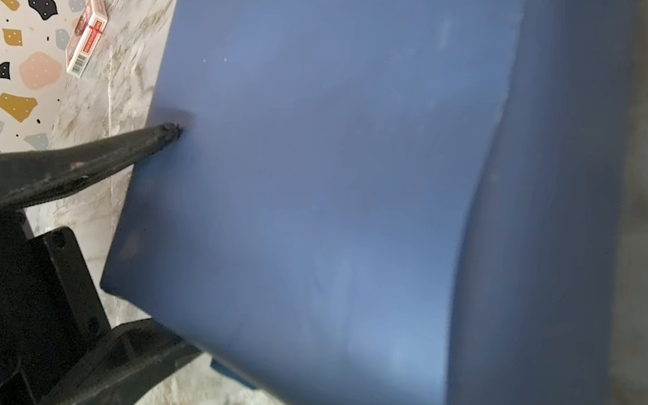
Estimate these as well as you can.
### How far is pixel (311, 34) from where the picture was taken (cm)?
9.4 cm

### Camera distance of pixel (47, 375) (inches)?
5.2 in

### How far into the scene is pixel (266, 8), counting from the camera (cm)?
10.9 cm

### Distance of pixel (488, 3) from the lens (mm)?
69 mm

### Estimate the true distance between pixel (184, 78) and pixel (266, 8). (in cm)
4.3 cm

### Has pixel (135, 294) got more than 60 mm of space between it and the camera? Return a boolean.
true

